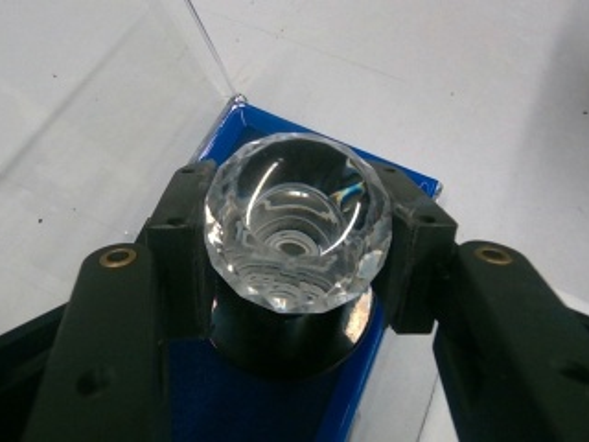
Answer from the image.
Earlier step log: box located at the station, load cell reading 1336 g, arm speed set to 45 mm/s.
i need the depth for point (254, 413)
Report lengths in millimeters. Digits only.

114

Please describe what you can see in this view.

Two black gripper fingers are on either side of a clear, faceted, glass-like object with a dark round part below it. Beneath it is a blue-lined box with clear plastic edges, resting on a white surface. A clear plastic panel, which may be the box's lid, extends toward the upper left.

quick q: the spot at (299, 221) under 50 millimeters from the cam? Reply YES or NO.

NO

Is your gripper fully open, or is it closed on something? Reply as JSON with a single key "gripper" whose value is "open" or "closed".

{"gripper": "closed"}

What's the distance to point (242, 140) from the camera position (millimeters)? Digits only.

151

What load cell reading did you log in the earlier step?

The load cell reading logged was 1336 g.

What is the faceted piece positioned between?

The clear faceted piece is between the two black gripper fingers.

